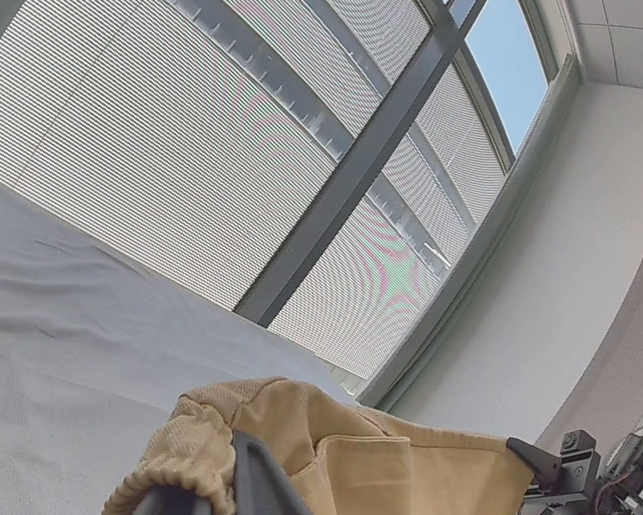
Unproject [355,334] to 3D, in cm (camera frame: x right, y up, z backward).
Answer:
(18.3, -39.3, -191.3)

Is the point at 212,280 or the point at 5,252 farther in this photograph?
the point at 212,280

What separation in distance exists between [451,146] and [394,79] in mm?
488

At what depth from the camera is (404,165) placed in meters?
1.707

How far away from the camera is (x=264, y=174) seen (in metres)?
1.384

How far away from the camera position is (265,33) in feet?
3.826

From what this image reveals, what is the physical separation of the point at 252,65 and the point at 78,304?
1.010 meters

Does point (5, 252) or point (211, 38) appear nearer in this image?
point (5, 252)

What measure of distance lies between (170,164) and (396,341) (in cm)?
160.4

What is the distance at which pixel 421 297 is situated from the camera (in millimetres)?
2157

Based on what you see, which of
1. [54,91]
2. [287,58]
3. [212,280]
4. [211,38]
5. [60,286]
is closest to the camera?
[60,286]

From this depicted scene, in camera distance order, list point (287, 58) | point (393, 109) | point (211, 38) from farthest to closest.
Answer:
point (393, 109)
point (287, 58)
point (211, 38)

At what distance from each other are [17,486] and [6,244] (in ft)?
1.604

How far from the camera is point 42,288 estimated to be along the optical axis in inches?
19.16

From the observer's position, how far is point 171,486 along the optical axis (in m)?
0.062

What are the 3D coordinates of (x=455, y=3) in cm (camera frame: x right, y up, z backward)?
(75.1, 124.7, -165.5)

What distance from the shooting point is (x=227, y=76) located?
113.6 centimetres

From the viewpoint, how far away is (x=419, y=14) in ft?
5.255

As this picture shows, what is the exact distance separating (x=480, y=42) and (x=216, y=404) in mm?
2278

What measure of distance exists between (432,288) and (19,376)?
2.128m

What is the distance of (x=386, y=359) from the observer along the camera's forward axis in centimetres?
208.9

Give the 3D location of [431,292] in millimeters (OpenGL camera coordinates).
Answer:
(644, -200, -2190)

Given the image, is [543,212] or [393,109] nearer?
[393,109]
